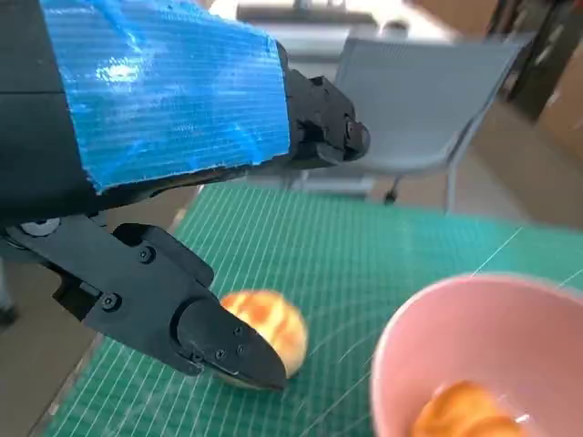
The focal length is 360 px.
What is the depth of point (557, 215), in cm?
157.8
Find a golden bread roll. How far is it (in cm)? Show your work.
Position in the image: (261, 309)
Endpoints: (244, 289), (304, 356)
Apparent span = sqrt((304 - 244)^2 + (356 - 289)^2) = 90 px
True span ≈ 7.1 cm
Depth = focal length * true span / apparent span = 360 * 7.1 / 90 = 28.4 cm
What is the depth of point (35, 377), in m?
0.947
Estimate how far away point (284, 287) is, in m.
0.350
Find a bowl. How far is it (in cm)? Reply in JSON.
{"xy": [503, 332], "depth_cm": 25.6}
